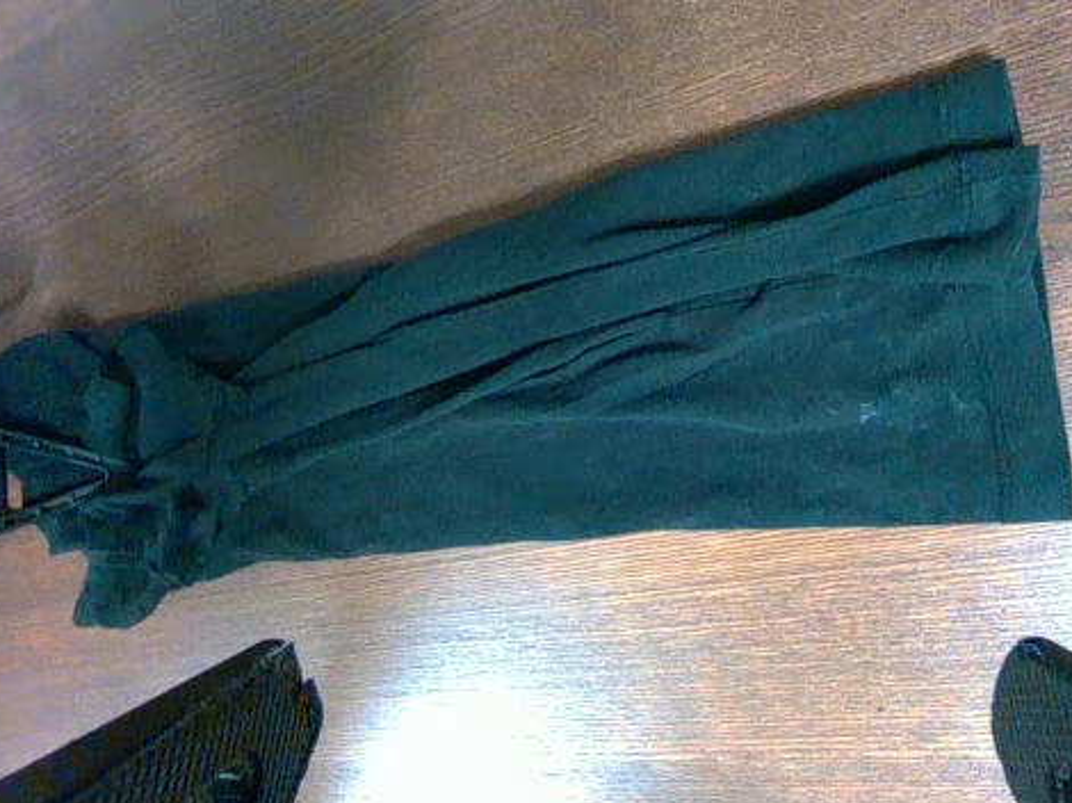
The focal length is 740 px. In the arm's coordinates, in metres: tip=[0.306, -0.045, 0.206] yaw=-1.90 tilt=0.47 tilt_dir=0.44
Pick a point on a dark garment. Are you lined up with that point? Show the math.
Dark garment: at (731, 345)
Going straight down, the gripper lands at: (829, 450)
Offset right in the image ≈ -0.039 m
Offset up in the image ≈ 0.041 m
Image right, in the arm's axes = (cos(yaw), sin(yaw)) = (cos(-1.90), sin(-1.90)) = (-0.323, -0.946)
Image up, in the arm's axes = (-sin(yaw), cos(yaw)) = (0.946, -0.323)
Move = offset right * image right + offset up * image up = -0.039 * (-0.323, -0.946) + 0.041 * (0.946, -0.323) = (0.051, 0.024) m
Target = tip + move = (0.306, -0.045) + (0.051, 0.024) = (0.357, -0.021) m
Distance to move = sqrt(0.051^2 + 0.024^2) = 0.056 m
Lined up (within 0.02 m)? 0.056 >= 0.02, so no
